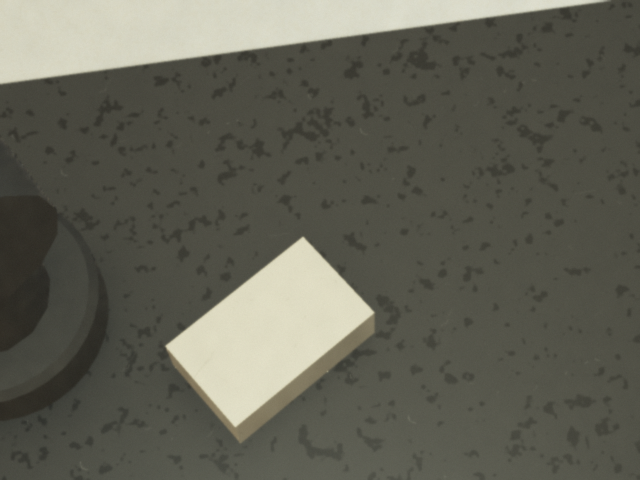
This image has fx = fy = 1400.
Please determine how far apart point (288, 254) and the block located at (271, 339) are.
Approximately 44 mm.

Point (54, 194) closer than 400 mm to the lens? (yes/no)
no

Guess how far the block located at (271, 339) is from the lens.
Looks like 663 mm.

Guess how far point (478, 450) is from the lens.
Maybe 666 mm.

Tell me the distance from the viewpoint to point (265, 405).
Roughly 654 mm.

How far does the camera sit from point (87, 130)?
744 mm, roughly.

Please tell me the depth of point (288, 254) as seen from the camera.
680 mm.

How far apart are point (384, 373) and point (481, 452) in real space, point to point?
Roughly 60 mm in a straight line.

